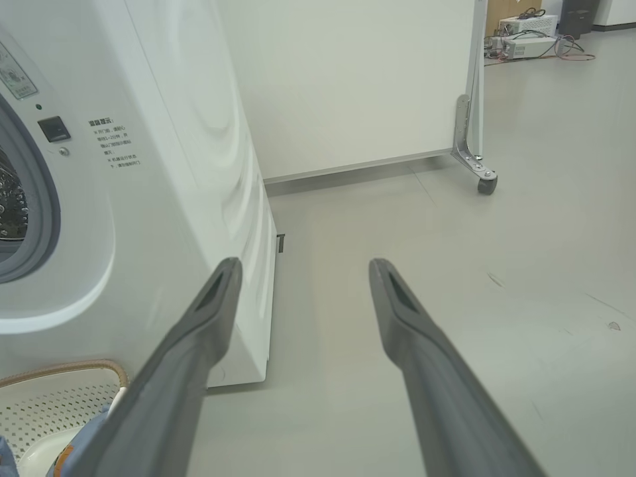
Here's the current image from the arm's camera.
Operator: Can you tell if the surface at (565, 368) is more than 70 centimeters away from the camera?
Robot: no
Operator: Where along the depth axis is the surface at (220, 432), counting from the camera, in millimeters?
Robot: about 475 millimeters
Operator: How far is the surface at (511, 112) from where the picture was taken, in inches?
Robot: about 56.4 inches
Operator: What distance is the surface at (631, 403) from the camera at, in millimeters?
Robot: about 440 millimeters
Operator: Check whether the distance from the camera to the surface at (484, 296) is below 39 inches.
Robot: yes
